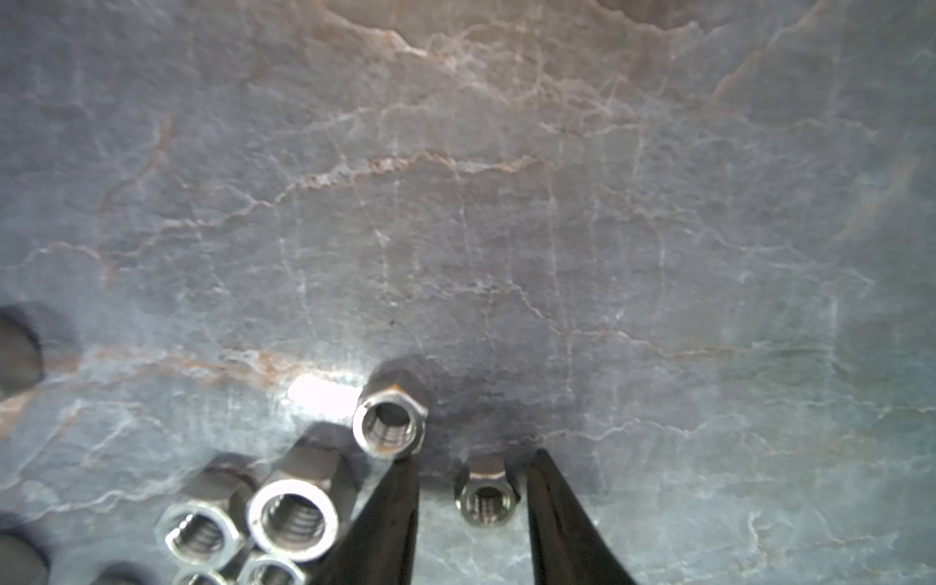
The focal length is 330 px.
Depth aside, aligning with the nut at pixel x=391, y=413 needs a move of 0.02 m left and 0.02 m up.
